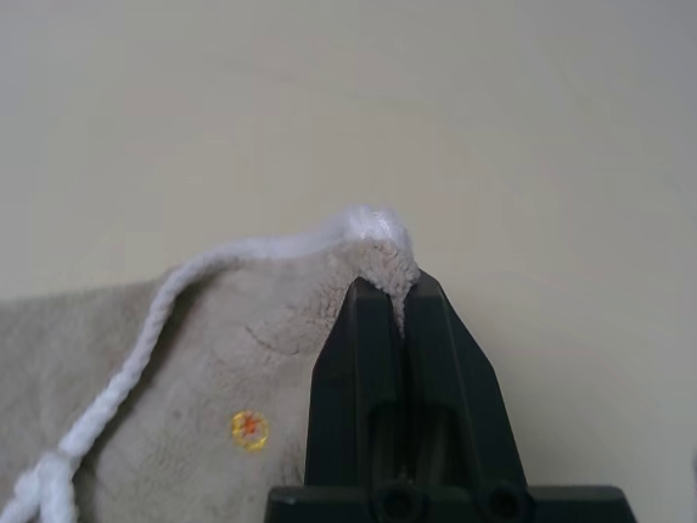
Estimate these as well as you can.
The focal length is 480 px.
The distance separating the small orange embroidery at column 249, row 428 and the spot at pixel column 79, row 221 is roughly 132 millimetres.
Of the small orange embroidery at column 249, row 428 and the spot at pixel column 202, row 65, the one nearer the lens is the small orange embroidery at column 249, row 428.
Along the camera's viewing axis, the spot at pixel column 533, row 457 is 199 millimetres out.
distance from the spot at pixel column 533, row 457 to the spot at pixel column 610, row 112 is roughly 220 millimetres
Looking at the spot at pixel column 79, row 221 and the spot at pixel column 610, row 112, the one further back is the spot at pixel column 610, row 112.
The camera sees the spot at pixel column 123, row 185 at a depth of 233 millimetres.
